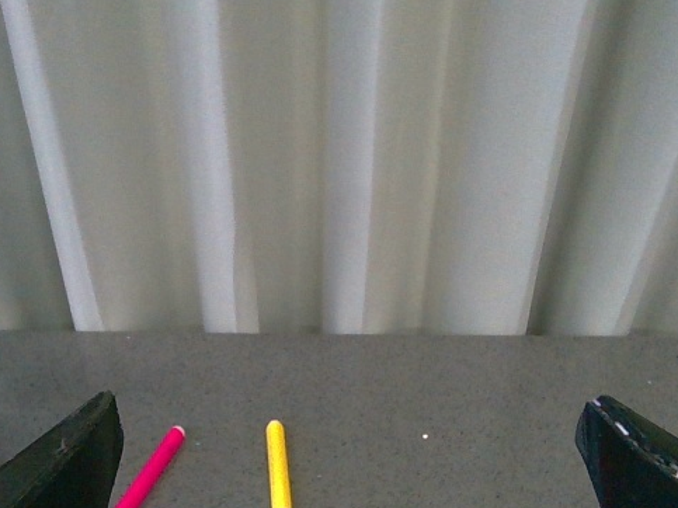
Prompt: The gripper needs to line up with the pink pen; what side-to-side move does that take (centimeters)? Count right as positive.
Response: -13.6

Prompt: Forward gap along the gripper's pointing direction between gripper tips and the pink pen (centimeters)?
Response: 20.8

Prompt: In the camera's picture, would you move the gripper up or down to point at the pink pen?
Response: down

